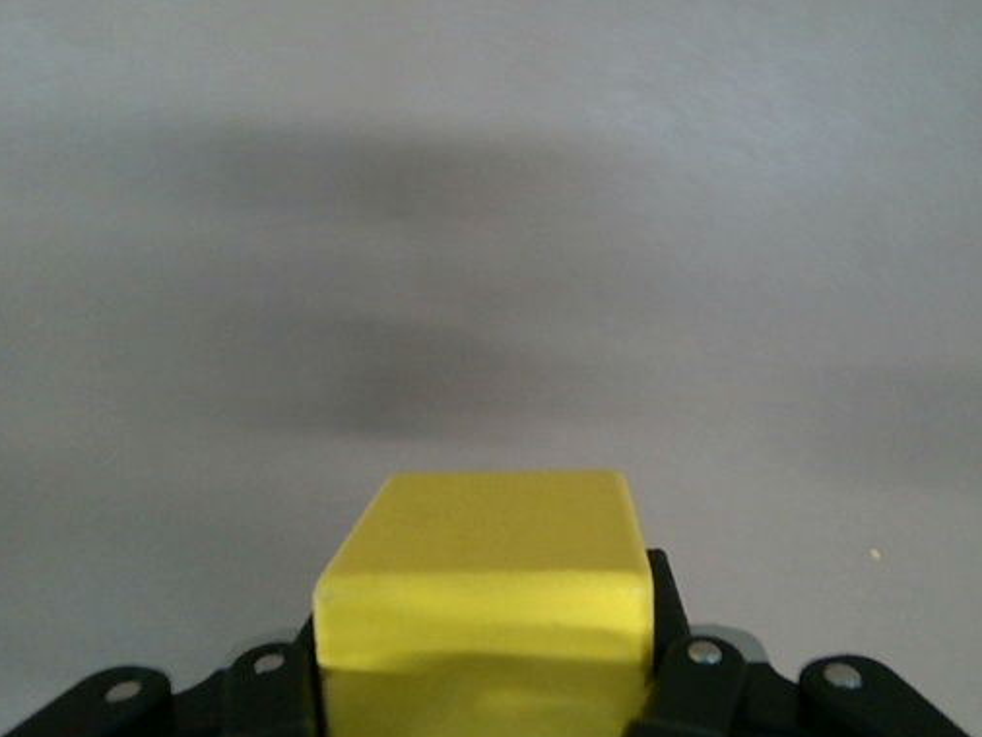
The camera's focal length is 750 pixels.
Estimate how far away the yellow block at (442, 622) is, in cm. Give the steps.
True size ≈ 5.1 cm
Endpoints: (315, 622), (653, 622)
Size in pixels = 653 − 315 = 338 px
Depth = focal length × true size ÷ size in pixels = 750 × 5.1 ÷ 338 = 11.3 cm
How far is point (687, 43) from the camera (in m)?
0.295
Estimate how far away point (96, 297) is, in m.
0.327
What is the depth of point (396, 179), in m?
0.311
